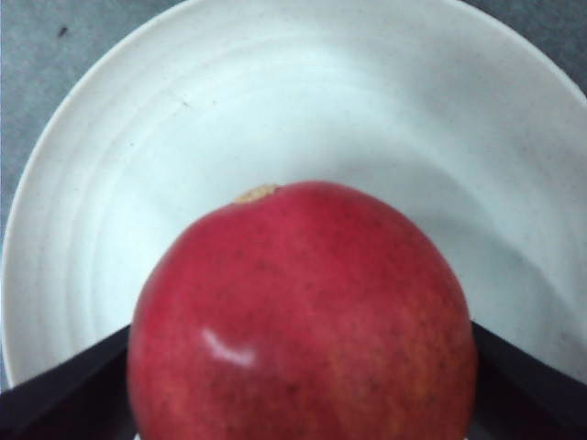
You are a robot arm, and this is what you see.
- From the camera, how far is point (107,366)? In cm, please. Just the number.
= 8.9
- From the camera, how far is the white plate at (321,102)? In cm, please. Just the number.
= 14.8
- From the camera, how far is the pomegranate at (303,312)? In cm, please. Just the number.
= 7.0
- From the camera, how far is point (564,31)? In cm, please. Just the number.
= 13.6
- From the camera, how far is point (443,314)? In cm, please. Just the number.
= 8.0
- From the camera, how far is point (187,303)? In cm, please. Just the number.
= 7.5
